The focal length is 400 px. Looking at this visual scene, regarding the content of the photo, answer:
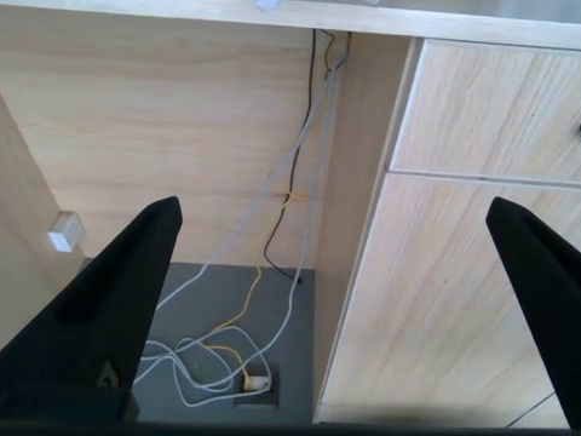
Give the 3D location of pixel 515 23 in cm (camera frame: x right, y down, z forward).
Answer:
(15.5, -13.4, 27.8)

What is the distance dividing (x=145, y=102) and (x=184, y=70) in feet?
0.406

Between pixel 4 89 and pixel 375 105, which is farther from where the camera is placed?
pixel 4 89

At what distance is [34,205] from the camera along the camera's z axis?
1040mm

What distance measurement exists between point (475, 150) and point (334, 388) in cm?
55.7

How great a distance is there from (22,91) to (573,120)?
101.2cm

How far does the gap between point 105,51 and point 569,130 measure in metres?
0.818

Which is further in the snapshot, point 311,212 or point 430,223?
point 311,212

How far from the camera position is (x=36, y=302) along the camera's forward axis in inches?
42.16

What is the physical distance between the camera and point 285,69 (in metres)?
0.825

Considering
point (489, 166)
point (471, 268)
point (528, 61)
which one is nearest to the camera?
point (528, 61)

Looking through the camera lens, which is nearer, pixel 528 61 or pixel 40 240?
pixel 528 61

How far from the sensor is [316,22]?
0.290 metres

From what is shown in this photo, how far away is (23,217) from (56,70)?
0.361 meters

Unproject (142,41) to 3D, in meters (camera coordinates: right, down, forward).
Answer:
(-0.285, -0.340, 0.814)

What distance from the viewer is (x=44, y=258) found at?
42.77 inches

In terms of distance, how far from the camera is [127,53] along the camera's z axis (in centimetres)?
83.3

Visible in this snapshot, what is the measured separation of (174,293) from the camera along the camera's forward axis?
1.206m

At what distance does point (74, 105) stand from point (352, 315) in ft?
2.515

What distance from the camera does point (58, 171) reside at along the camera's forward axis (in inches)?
41.93

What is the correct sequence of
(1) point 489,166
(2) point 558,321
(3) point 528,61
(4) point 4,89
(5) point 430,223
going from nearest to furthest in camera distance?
(2) point 558,321 → (3) point 528,61 → (1) point 489,166 → (5) point 430,223 → (4) point 4,89

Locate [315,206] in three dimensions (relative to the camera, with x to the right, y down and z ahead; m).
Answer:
(0.069, -0.028, 1.085)

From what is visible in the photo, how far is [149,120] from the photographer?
3.074 ft
